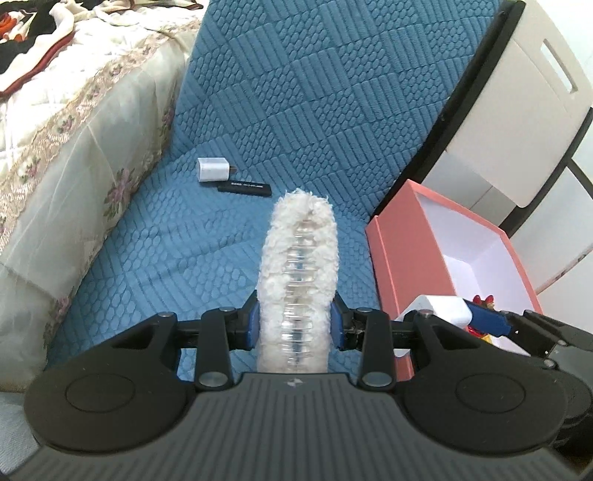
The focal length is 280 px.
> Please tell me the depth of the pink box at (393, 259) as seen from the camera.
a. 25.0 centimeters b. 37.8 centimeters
b
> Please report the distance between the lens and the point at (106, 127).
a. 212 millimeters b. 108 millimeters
a
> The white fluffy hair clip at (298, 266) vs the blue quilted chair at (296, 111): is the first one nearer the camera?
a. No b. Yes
b
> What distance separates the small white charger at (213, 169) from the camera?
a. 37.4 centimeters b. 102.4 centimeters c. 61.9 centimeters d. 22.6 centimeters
a
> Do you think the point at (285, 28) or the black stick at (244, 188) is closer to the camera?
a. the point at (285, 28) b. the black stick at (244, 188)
a
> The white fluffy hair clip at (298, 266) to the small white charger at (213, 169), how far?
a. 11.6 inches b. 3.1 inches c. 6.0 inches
a
